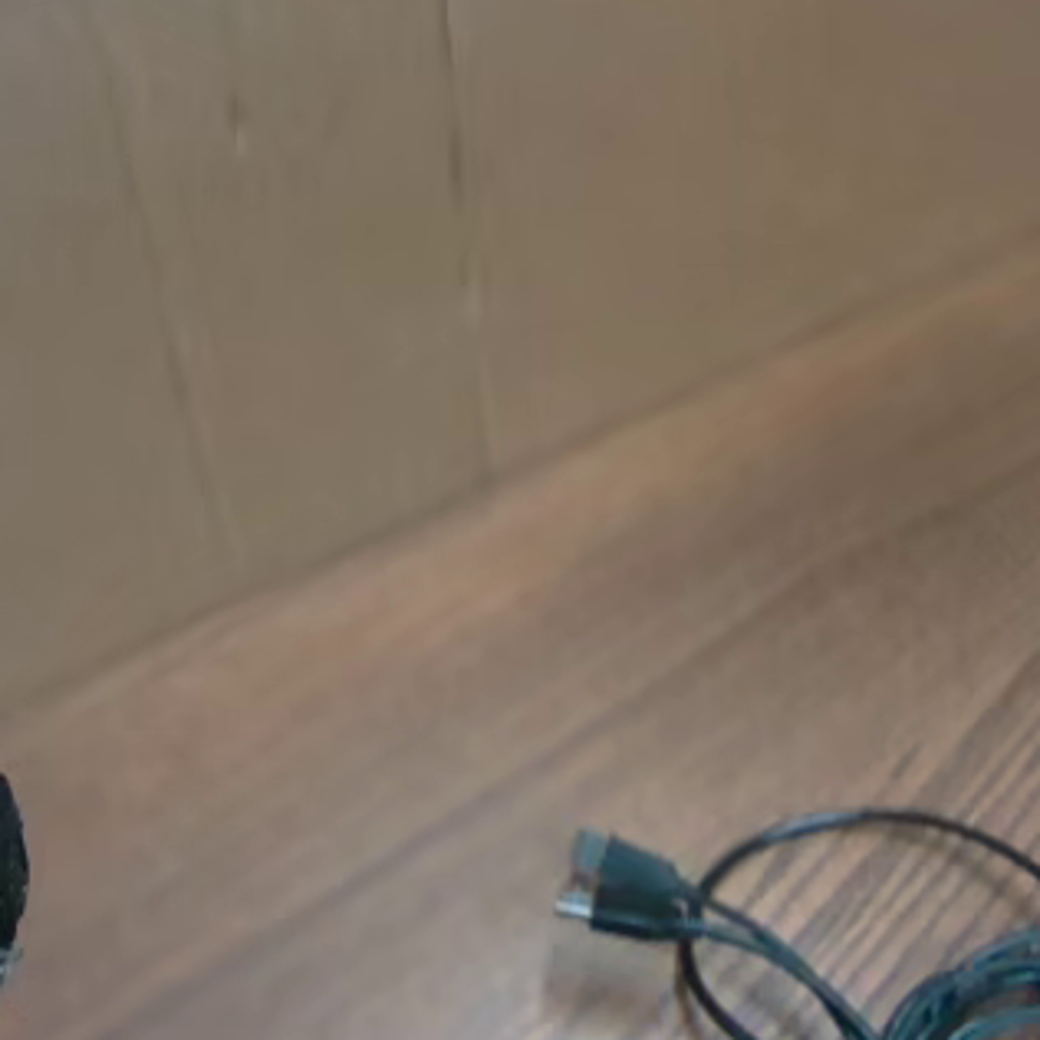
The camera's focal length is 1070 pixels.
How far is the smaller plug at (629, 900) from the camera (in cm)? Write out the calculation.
Real size ≈ 3.0 cm
Endpoints: (619, 933), (644, 852)
Size in the image = √((644 - 619)² + (933 - 852)²) = 85 px
Depth = focal length × real size / size in the image = 1070 × 3.0 / 85 = 37.8 cm
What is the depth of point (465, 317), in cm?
52.8
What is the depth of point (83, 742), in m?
0.465
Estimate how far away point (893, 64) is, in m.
0.630
